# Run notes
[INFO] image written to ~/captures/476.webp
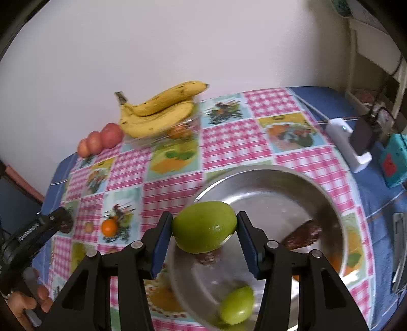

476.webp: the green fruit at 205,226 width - 4.8 cm
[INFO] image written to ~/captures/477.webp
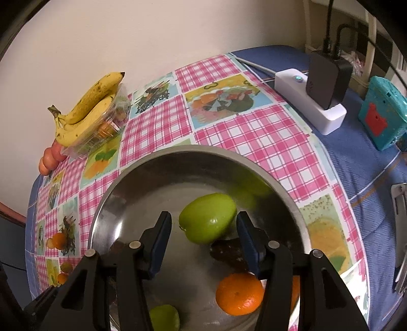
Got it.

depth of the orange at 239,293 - 8.8 cm
